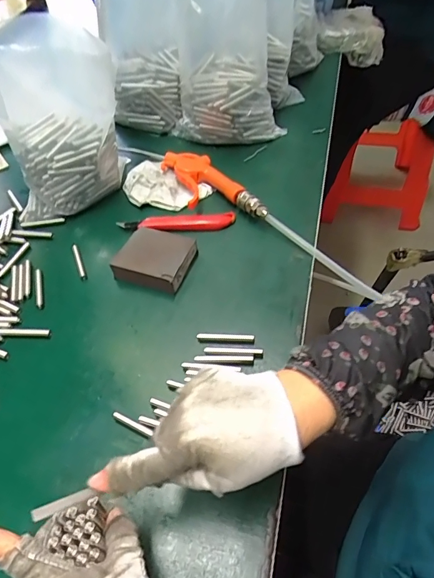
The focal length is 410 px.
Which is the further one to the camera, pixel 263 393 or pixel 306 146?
pixel 306 146

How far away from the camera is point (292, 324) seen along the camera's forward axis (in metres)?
0.438

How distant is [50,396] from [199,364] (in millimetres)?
151

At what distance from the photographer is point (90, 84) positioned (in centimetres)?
48.8

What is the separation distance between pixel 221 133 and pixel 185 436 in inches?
20.35

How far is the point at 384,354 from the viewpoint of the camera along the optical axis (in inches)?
11.74

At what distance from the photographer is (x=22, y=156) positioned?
0.526 m

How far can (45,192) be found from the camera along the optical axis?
0.551 meters

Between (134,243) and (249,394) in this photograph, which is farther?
(134,243)

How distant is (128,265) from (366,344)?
280 millimetres

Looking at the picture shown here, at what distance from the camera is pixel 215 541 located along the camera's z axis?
30.7 centimetres

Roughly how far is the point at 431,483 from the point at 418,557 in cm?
4.2

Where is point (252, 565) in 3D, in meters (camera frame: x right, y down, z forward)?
(0.026, 0.205, 0.294)

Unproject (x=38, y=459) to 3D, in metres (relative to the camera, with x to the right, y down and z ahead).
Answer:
(-0.162, 0.154, 0.366)

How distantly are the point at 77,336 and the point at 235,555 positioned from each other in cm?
26.6

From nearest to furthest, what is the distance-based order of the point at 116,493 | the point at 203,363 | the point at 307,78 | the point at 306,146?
the point at 116,493 < the point at 203,363 < the point at 306,146 < the point at 307,78

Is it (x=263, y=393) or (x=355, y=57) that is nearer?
(x=263, y=393)

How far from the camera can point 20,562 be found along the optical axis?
0.788 feet

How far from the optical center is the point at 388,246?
175.2 cm

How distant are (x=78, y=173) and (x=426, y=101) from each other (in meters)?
1.273

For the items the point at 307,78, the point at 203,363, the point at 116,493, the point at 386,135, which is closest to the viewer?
the point at 116,493

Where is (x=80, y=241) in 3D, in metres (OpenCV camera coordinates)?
(-0.194, -0.066, 0.596)

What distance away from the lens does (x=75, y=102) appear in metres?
0.510
